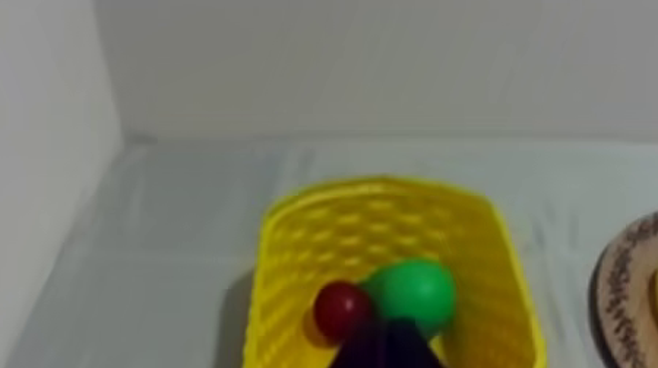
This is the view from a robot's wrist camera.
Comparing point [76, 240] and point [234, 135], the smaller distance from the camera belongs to point [76, 240].
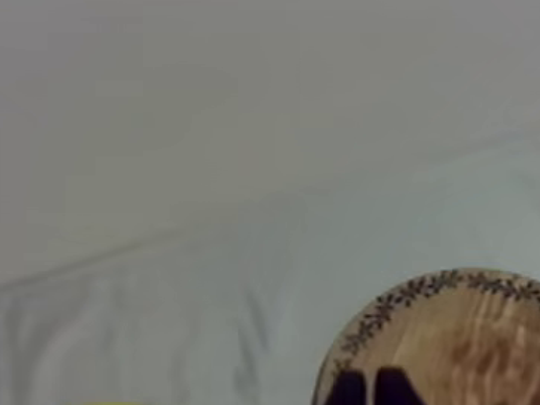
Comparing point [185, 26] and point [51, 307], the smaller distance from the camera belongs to point [185, 26].
